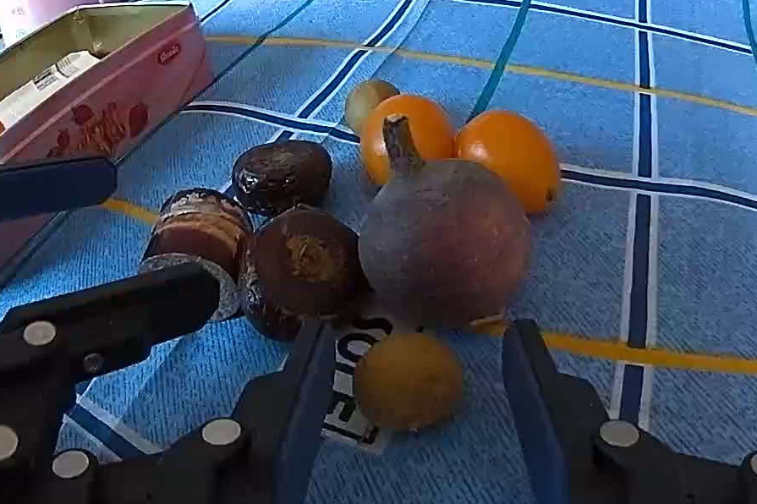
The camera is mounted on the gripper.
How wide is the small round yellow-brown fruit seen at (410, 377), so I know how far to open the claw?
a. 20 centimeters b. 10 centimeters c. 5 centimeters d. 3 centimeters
d

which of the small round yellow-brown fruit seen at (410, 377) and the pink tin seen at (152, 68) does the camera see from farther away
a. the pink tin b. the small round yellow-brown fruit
a

